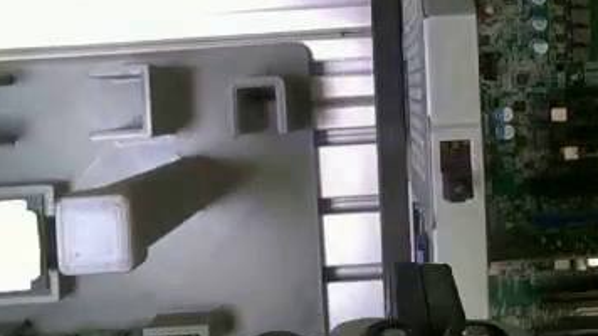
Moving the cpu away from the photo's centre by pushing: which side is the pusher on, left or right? right
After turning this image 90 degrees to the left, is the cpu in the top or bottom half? bottom
